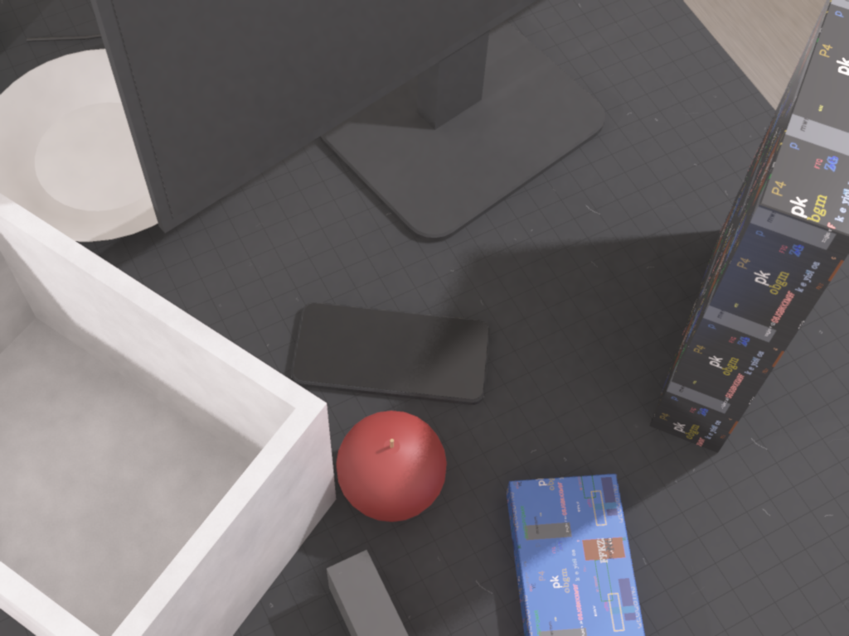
Quick one: pixel <315, 392> or pixel <116, 70>, which is farther out from the camera?
A) pixel <116, 70> B) pixel <315, 392>

B

Would you say pixel <356, 495> or pixel <121, 164> is farther from the camera?
A) pixel <121, 164> B) pixel <356, 495>

A

I need to know: is pixel <31, 77> over 0.5 metres from the camera?
A) No B) Yes

B

Estimate depth: pixel <292, 623>.
A) 1.663 metres B) 1.171 metres C) 2.363 metres D) 0.824 metres

D

If I'm looking through this camera, how far away is pixel <329, 339>?
A) 0.926 metres B) 0.586 metres

A

